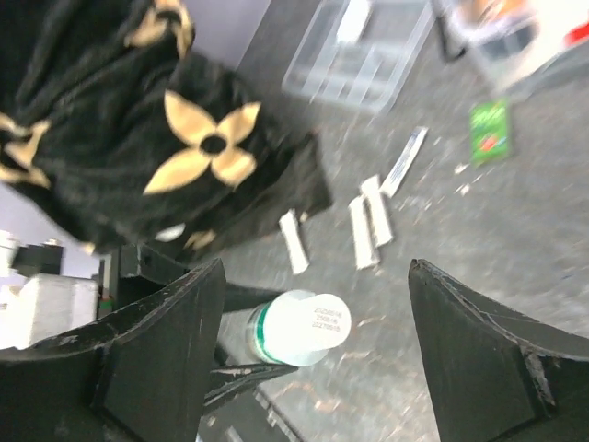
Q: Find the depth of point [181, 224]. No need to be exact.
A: about 21 inches
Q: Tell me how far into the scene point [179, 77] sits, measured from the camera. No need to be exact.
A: about 20 inches
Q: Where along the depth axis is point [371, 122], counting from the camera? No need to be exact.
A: about 20 inches
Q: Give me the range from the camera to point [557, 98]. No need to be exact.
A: about 14 inches
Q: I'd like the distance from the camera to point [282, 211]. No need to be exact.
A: about 22 inches
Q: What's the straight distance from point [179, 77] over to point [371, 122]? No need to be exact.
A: about 10 inches
